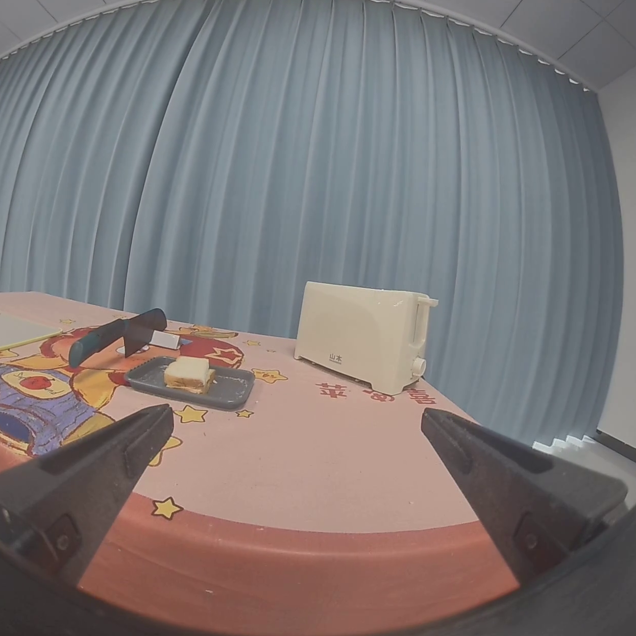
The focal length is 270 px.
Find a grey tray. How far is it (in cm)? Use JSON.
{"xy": [229, 390], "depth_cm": 32.5}
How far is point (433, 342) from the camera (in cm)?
117.3
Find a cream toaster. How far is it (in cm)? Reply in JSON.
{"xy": [363, 334], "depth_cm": 41.0}
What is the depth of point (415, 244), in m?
1.18
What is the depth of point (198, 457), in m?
0.19
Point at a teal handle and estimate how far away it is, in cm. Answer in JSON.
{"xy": [115, 334], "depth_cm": 31.5}
